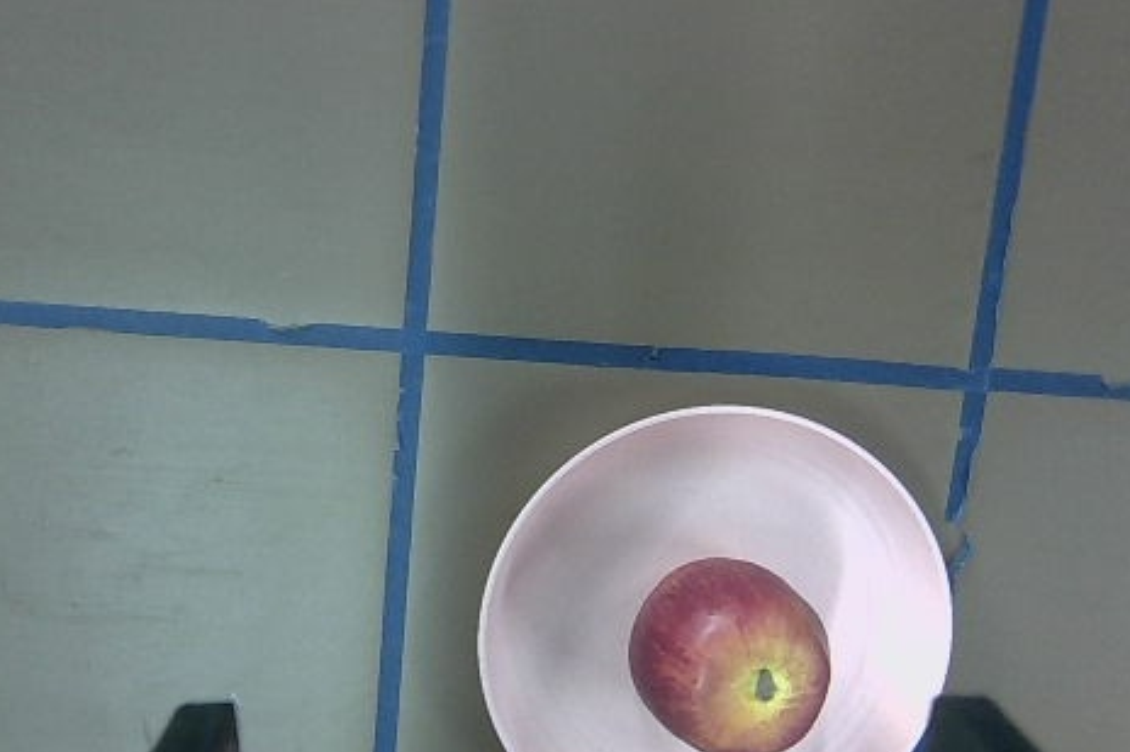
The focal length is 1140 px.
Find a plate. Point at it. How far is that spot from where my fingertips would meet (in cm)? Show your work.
Where the fingertips would meet: at (578, 731), depth ≈ 15.9 cm
Plate: at (551, 655), depth ≈ 49.0 cm
Ahead = object depth − fingertip depth = 49.0 − 15.9 = 33.1 cm
Right of the fingertips ≈ 1.2 cm
Down from the fingertips ≈ 4.8 cm
Distance = √(ahead² + right² + down²) = √(33.1² + 1.2² + 4.8²) = 33.5 cm
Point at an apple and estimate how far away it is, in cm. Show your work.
Location: (726, 660)
Edges: (643, 604), (819, 713)
Span in pixels = √((819 − 643)² + (713 − 604)²) = 207 px
Real span ≈ 7.8 cm
Distance from the camera = focal length × real span ÷ span in pixels = 1140 × 7.8 ÷ 207 = 43.0 cm
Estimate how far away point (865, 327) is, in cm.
47.7
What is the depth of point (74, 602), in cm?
48.7
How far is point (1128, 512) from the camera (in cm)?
49.5
